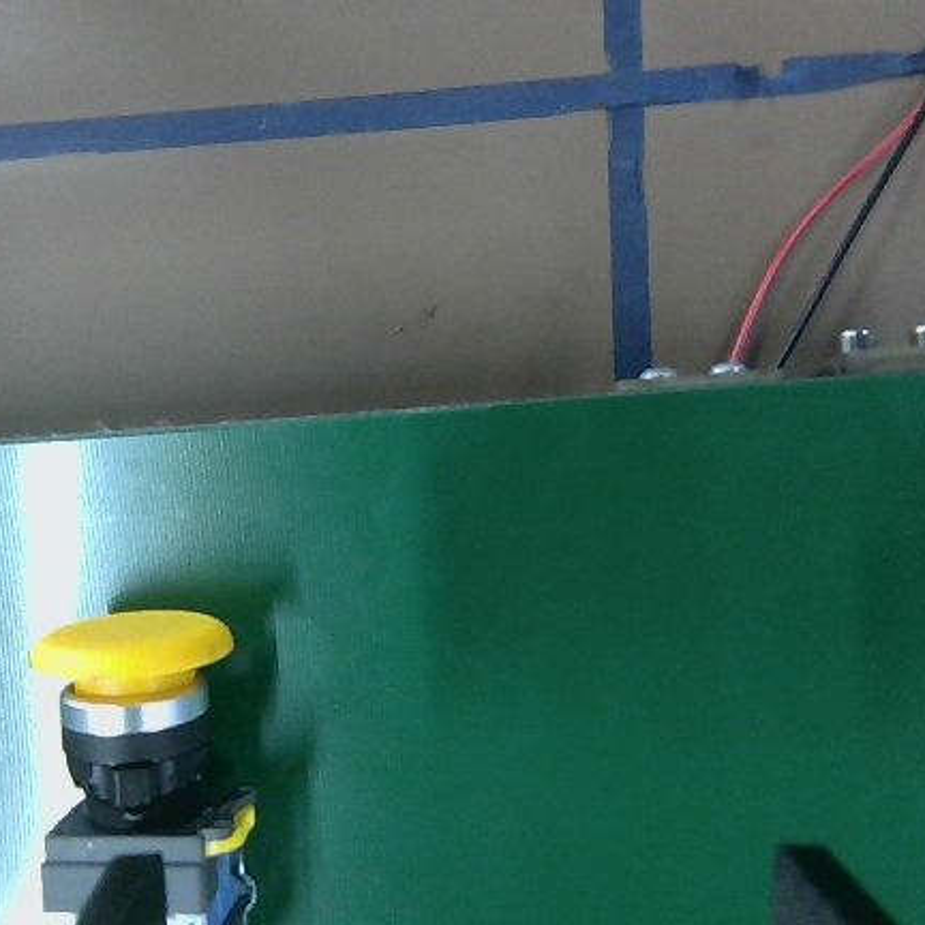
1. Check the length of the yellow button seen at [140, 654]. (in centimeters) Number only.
3.9
